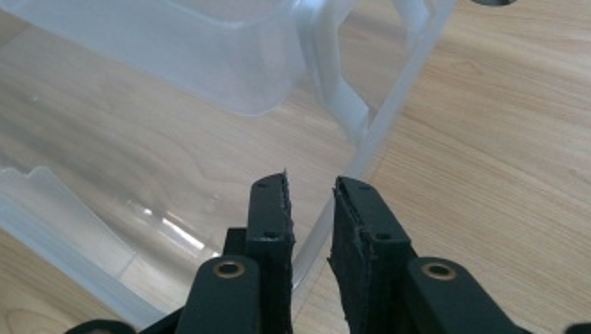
Input: What is the distance between the point at (443, 252) and the point at (481, 188), measured point to point in meters? Just the number.
Output: 0.049
Input: What is the distance between the point at (384, 236) and the point at (88, 267), measured point to point in meters? Just the number.
Output: 0.187
Input: What is the distance between the point at (407, 181) and the point at (129, 281), measured point to point in meters? Just the number.
Output: 0.168
Input: Guess how far the point at (88, 267) is from the lens. Use meters. Just the number.
Output: 0.204
Input: Is the point at (407, 181) farther from the camera than the point at (129, 281)? Return a boolean.
Output: true
Input: How far away from the viewer does the point at (384, 236) sit in meters? Just the number.
Output: 0.077
Input: What's the range from the camera to the point at (565, 290) in meters? Just the number.
Output: 0.199
